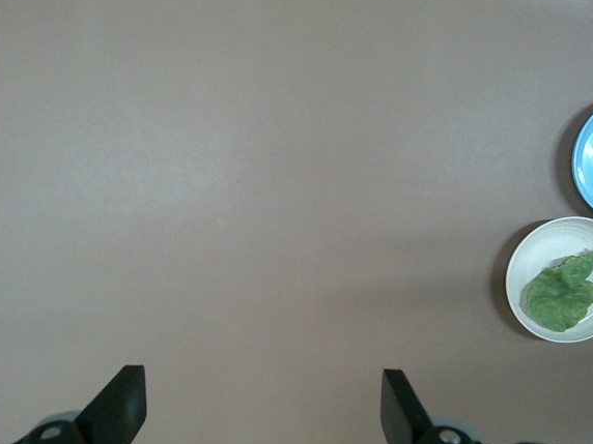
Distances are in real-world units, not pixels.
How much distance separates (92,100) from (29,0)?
173 millimetres

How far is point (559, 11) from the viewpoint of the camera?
0.623 meters

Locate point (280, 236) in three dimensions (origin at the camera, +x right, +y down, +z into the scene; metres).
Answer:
(-0.026, 0.023, 0.635)

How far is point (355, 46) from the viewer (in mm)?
621

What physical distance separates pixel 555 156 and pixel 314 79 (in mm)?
395

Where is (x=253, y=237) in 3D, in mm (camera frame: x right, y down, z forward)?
(-68, 25, 635)

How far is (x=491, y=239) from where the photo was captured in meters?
0.640

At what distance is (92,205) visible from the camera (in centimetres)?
62.8

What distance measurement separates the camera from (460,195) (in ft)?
2.086

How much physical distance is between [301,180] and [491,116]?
311 mm

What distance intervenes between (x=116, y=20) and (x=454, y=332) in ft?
2.366

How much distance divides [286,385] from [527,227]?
46.3cm

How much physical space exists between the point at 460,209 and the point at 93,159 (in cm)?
58.1

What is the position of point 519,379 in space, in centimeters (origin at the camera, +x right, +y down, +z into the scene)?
(36.8, 26.0, 65.4)

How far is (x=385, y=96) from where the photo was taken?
0.626 metres

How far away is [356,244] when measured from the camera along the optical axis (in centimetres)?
63.8

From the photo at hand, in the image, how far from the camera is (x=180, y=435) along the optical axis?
65.2 cm

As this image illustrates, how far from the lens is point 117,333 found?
64.1 centimetres
